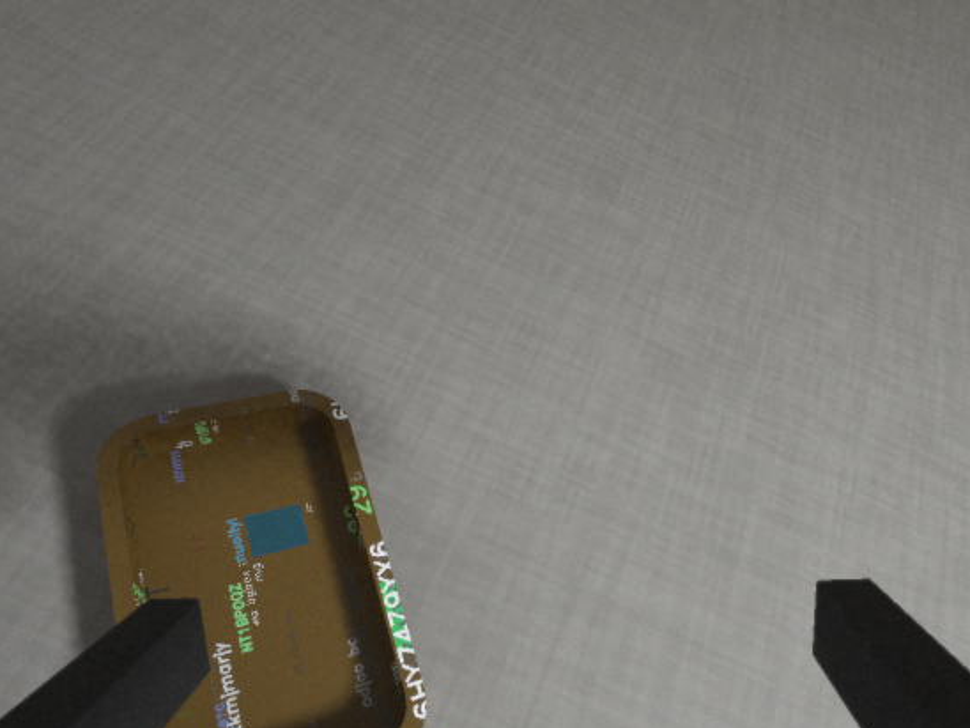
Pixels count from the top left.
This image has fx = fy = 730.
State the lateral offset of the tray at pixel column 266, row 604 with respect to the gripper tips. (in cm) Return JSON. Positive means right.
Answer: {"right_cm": -6.7}
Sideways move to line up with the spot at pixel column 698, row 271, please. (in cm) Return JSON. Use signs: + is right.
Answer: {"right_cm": 6.6}
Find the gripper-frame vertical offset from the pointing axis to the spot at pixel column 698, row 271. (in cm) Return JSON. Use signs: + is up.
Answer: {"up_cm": 5.5}
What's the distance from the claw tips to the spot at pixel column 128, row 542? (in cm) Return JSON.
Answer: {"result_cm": 11.0}
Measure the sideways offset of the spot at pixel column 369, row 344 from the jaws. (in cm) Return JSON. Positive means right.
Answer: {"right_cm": -5.2}
